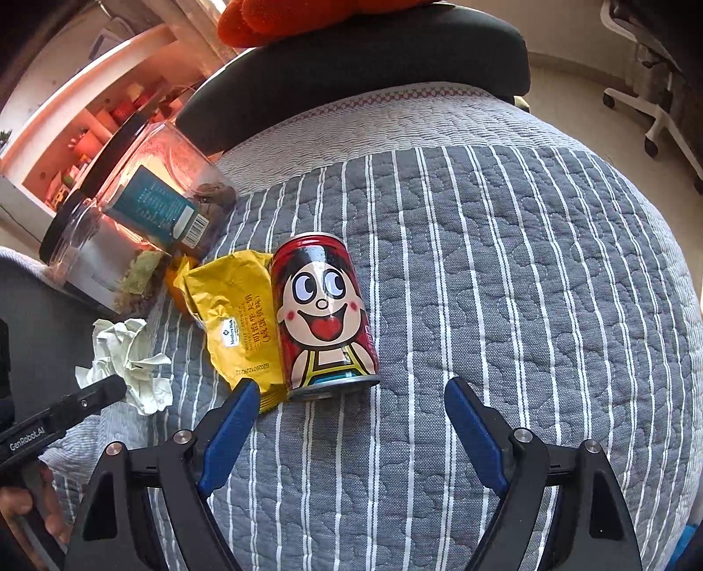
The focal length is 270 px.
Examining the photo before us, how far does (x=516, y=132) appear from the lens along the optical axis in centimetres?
17.8

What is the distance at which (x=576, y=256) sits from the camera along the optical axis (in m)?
0.135

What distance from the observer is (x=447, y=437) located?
0.130 m

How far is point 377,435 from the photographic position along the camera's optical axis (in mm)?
143

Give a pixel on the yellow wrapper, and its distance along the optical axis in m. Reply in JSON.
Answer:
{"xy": [239, 316], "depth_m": 0.183}

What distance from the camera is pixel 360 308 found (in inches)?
5.55

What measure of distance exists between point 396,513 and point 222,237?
0.277 m

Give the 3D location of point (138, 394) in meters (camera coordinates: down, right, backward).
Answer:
(0.063, -0.158, -0.145)

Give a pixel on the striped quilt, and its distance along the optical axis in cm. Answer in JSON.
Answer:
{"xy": [505, 263], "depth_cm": 15.1}

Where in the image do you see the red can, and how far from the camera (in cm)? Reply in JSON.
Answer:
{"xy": [322, 311], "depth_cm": 12.8}

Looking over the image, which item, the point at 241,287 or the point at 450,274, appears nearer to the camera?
the point at 450,274

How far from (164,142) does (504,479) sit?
11.78 inches

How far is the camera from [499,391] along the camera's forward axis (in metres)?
0.129

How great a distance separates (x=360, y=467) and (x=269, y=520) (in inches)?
3.21

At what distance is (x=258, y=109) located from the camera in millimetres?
293

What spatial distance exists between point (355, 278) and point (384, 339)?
4.1 centimetres

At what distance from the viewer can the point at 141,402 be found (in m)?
0.145

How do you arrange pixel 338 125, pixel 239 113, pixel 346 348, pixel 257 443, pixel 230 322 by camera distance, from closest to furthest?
pixel 346 348 < pixel 257 443 < pixel 230 322 < pixel 338 125 < pixel 239 113

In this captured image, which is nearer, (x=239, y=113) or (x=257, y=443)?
(x=257, y=443)

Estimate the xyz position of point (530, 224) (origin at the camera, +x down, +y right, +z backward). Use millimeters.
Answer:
(-58, 123, -152)
